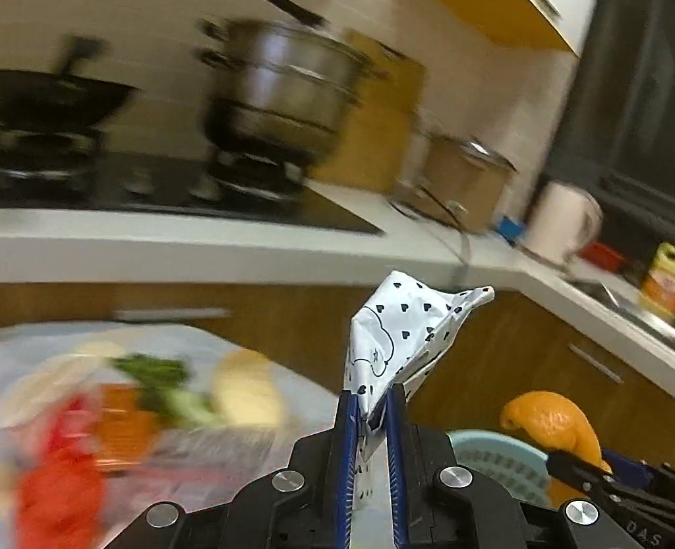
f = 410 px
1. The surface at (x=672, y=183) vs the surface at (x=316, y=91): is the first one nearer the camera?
No.
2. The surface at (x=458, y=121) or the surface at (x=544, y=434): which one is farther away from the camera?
surface at (x=458, y=121)
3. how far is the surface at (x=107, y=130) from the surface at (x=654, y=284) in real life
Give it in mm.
1552
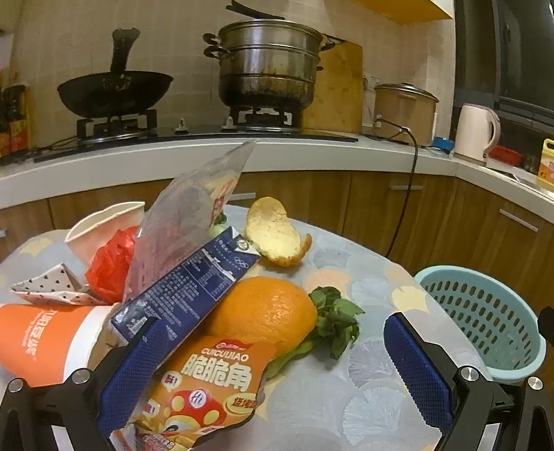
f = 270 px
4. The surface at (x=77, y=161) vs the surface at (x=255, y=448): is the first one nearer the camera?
No.
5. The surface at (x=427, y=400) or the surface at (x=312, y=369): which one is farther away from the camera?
surface at (x=312, y=369)
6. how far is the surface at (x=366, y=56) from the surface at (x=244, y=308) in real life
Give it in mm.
1324
